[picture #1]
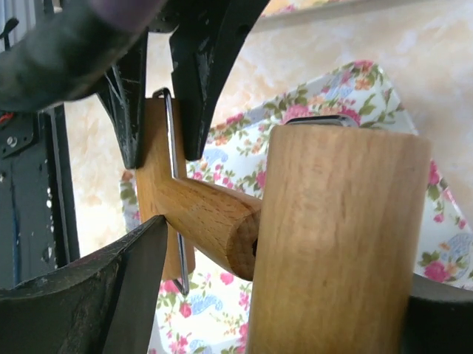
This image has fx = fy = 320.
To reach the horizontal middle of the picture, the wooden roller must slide left.
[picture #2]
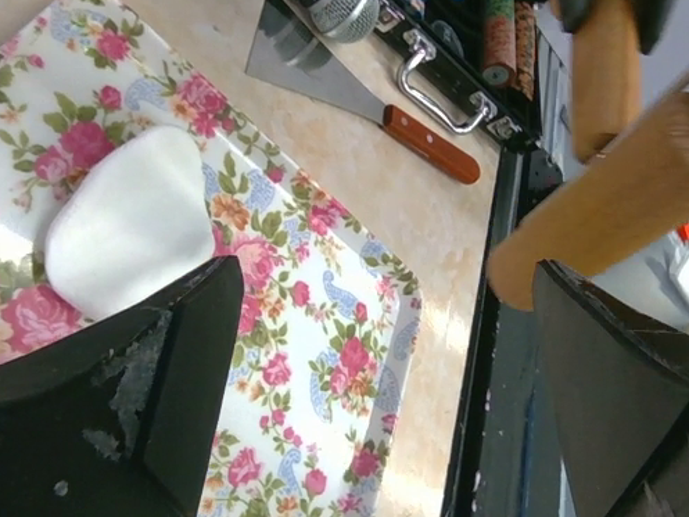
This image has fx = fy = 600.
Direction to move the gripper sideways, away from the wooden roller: left.
